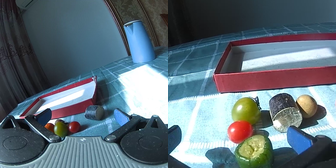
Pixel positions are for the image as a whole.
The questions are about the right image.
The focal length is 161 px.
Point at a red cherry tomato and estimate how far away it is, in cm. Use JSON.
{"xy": [240, 131], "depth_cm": 16.2}
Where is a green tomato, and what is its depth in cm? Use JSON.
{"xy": [245, 111], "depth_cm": 17.9}
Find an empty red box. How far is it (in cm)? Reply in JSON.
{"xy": [299, 78], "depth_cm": 23.0}
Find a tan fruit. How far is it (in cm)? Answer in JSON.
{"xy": [306, 106], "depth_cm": 17.4}
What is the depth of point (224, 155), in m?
0.16
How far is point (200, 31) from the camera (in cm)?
130.3
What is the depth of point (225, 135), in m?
0.18
